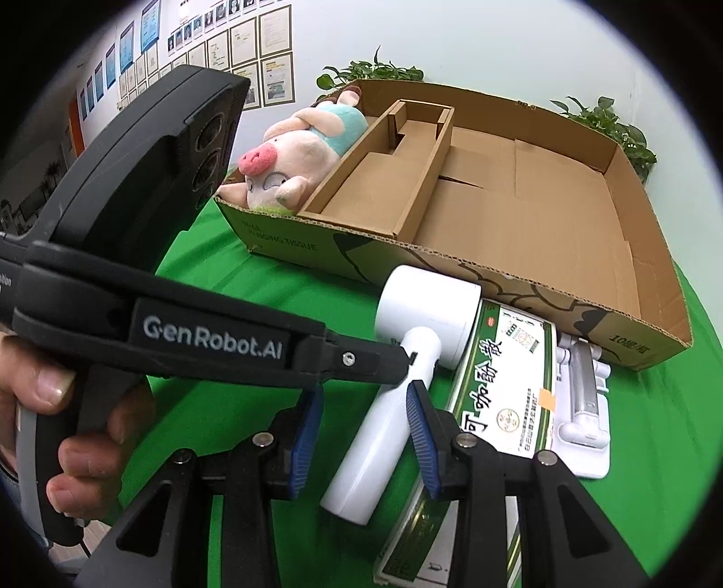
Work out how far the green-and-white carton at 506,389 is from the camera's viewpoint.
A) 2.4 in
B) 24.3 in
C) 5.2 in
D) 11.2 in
C
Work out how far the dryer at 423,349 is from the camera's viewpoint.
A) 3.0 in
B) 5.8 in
B
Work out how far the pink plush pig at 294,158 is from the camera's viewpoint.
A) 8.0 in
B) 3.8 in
A
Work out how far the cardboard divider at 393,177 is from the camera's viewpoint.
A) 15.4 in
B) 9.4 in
B
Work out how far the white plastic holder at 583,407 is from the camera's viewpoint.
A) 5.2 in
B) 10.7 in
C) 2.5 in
A
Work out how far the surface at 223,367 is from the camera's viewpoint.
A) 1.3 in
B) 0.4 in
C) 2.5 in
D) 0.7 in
C
